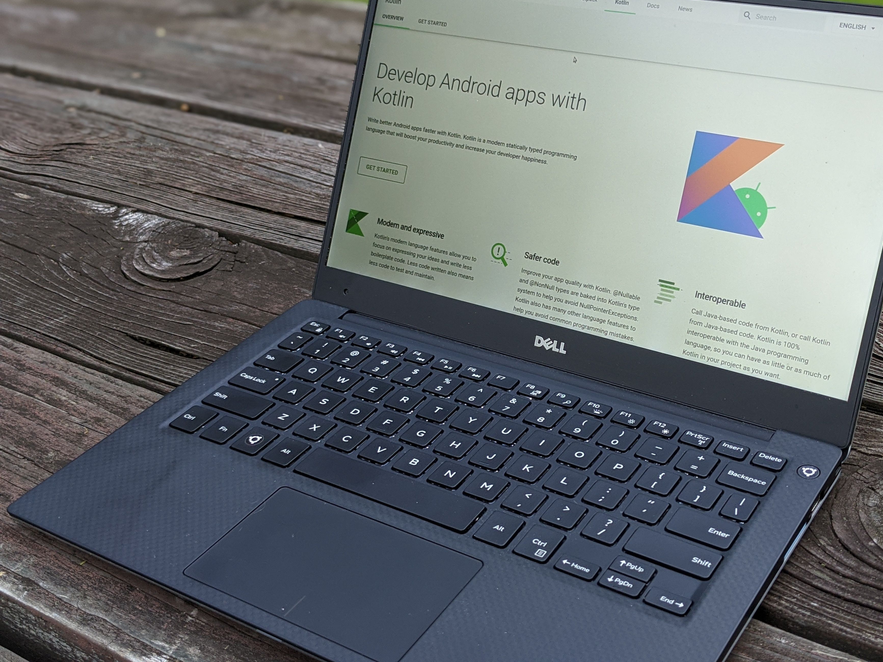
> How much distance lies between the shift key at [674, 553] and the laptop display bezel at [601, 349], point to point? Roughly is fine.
about 13 centimeters
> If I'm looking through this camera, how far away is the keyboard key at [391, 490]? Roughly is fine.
about 61 centimeters
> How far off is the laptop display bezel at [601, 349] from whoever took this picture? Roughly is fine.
about 67 centimeters
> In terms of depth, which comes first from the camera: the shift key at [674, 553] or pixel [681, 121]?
the shift key at [674, 553]
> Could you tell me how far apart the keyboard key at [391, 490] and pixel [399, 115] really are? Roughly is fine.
about 21 centimeters
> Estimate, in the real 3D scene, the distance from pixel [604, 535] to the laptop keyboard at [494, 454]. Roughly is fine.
about 7 centimeters
